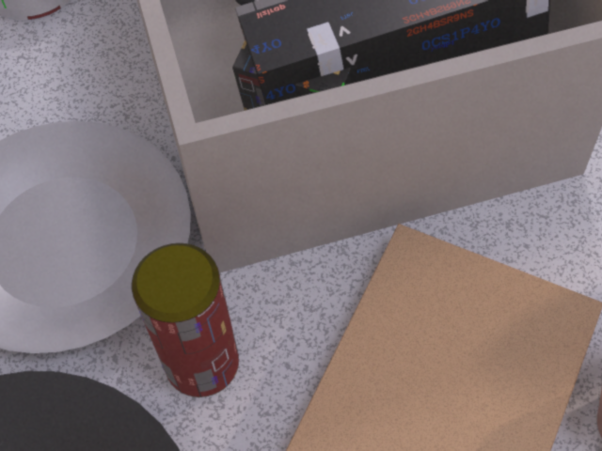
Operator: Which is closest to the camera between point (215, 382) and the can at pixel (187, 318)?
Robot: Looking at point (215, 382) and the can at pixel (187, 318), the camera sits closer to the can at pixel (187, 318).
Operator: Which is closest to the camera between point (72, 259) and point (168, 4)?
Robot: Looking at point (72, 259) and point (168, 4), the camera sits closer to point (72, 259).
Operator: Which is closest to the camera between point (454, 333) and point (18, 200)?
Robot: Looking at point (454, 333) and point (18, 200), the camera sits closer to point (454, 333).
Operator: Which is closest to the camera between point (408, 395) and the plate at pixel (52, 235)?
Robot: Looking at point (408, 395) and the plate at pixel (52, 235), the camera sits closer to point (408, 395).
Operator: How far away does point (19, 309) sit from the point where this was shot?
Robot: The depth at point (19, 309) is 0.718 m.
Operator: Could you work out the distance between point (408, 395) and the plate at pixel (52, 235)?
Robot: The plate at pixel (52, 235) lies at a distance from point (408, 395) of about 0.300 m.
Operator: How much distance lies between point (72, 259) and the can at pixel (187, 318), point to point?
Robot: The straight-line distance between point (72, 259) and the can at pixel (187, 318) is 0.200 m.
